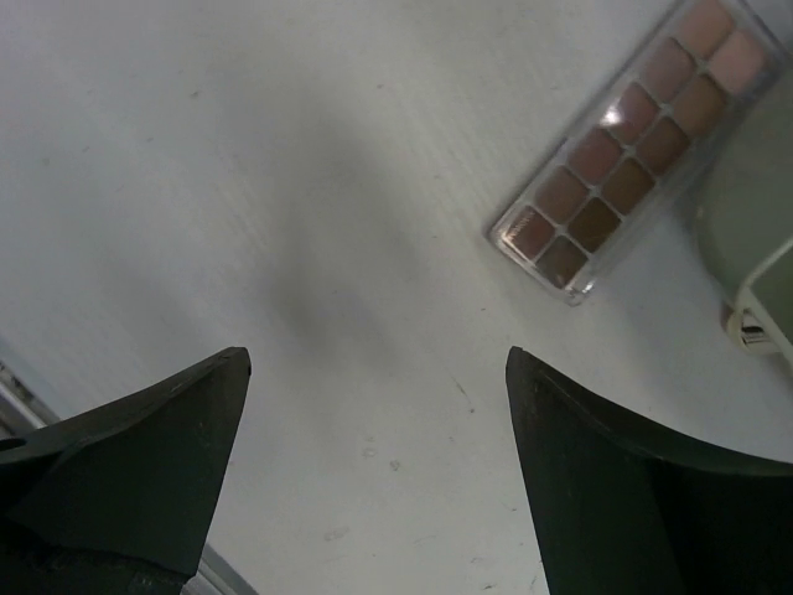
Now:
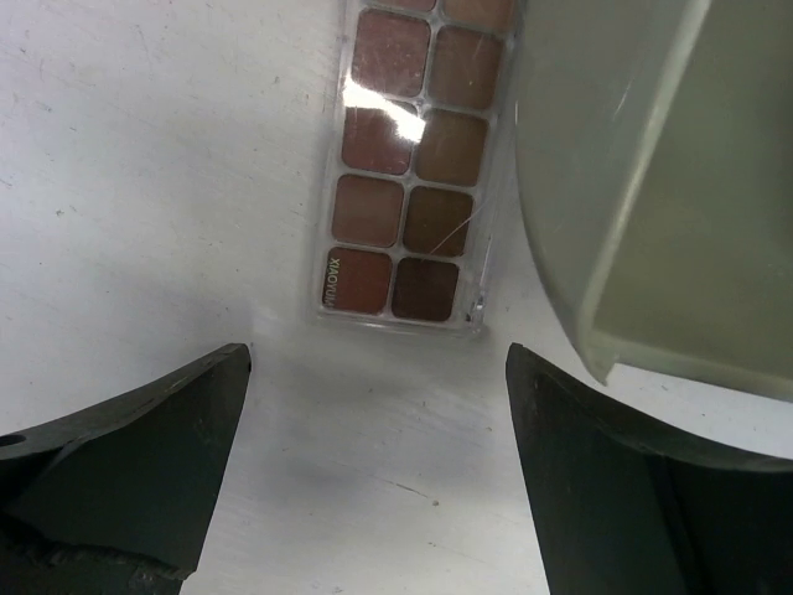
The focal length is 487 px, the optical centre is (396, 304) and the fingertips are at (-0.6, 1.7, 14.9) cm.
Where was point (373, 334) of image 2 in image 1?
[515, 271]
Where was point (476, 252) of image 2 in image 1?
[603, 256]
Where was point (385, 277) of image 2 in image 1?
[545, 240]
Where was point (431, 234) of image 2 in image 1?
[585, 231]
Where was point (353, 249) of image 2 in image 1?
[539, 214]
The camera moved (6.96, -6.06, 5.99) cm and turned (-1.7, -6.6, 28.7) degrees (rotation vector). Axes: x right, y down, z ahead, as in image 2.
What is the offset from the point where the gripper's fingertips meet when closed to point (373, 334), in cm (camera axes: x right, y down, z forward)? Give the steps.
Same point in image 1: (515, 271)
Lens distortion: small
With the camera's turn undone = (515, 271) rotated by (1.7, 6.6, -28.7) degrees = (539, 187)
Shift in x = 539 - 373 = 166 px
Pixels from centre = 539 - 396 = 143 px
Depth = (focal length * move right - pixels from centre * move ahead) / shift = (487 * 6.96 - 143 * 5.99) / 166 = (3389.52 - 856.57) / 166 = 2532.95 / 166 = 15.3 cm
Right of the camera = (x - centre x) * depth / focal length = (373 - 396) * 15.3 / 487 = -0.7 cm
Down from the camera = (y - centre y) * depth / focal length = (334 - 304) * 15.3 / 487 = 0.9 cm
Offset = (right, down, depth) - fingertips = (-0.7, 0.9, 15.3) - (-0.6, 1.7, 14.9) = (-0.1, -0.8, 0.4) cm
Would closing now pinch that exact spot? maybe
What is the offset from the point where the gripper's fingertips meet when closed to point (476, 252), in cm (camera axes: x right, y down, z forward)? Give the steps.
Same point in image 1: (603, 256)
Lens distortion: small
With the camera's turn undone = (603, 256) rotated by (1.7, 6.6, -28.7) degrees = (616, 125)
Shift in x = 616 - 476 = 140 px
Pixels from centre = 616 - 396 = 220 px
Depth = (focal length * move right - pixels from centre * move ahead) / shift = (487 * 6.96 - 220 * 5.99) / 140 = (3389.52 - 1317.8) / 140 = 2071.72 / 140 = 14.8 cm
Right of the camera = (x - centre x) * depth / focal length = (476 - 396) * 14.8 / 487 = 2.4 cm
Down from the camera = (y - centre y) * depth / focal length = (252 - 304) * 14.8 / 487 = -1.6 cm
Offset = (right, down, depth) - fingertips = (2.4, -1.6, 14.8) - (-0.6, 1.7, 14.9) = (3.0, -3.3, -0.1) cm
Would closing now pinch that exact spot? no
